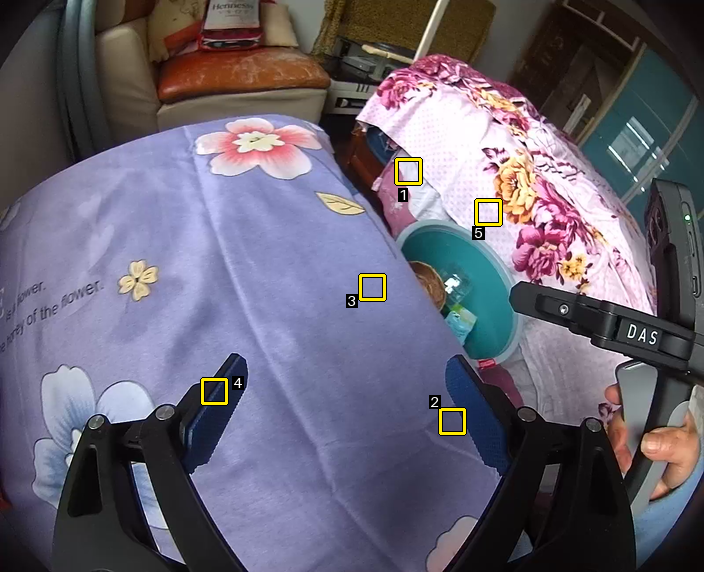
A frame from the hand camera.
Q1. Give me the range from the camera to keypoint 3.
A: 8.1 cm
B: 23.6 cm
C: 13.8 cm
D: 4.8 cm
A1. B

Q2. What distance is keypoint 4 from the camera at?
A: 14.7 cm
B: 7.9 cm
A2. B

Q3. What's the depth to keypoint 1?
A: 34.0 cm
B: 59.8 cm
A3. B

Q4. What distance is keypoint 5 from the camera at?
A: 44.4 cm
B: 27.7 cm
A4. A

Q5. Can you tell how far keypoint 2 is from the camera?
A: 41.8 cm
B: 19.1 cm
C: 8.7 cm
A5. B

